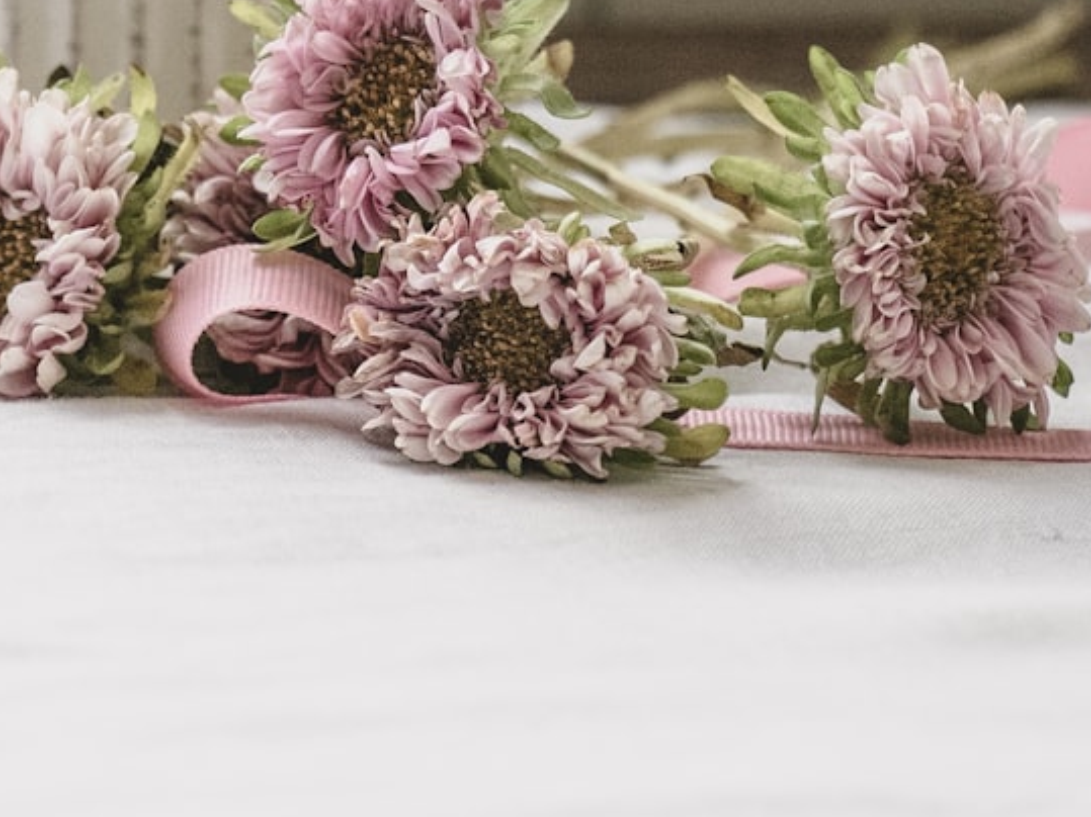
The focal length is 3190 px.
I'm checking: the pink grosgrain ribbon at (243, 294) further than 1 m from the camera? No.
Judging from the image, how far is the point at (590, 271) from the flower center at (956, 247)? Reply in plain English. The distance separating the point at (590, 271) and the flower center at (956, 247) is roughly 0.057 m.
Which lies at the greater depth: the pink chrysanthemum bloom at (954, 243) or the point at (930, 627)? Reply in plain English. Between the pink chrysanthemum bloom at (954, 243) and the point at (930, 627), the object deeper in the scene is the pink chrysanthemum bloom at (954, 243).
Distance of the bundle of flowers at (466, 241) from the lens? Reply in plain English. Seen from the camera, the bundle of flowers at (466, 241) lies at a depth of 0.457 m.
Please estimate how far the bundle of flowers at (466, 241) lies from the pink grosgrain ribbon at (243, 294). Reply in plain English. The pink grosgrain ribbon at (243, 294) lies at a distance from the bundle of flowers at (466, 241) of about 0.046 m.
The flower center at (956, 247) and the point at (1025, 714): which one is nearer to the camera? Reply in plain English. In this photo, of the flower center at (956, 247) and the point at (1025, 714), the one closer to the camera is the point at (1025, 714).
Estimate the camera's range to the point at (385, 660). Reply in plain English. The camera sees the point at (385, 660) at a depth of 0.392 m.
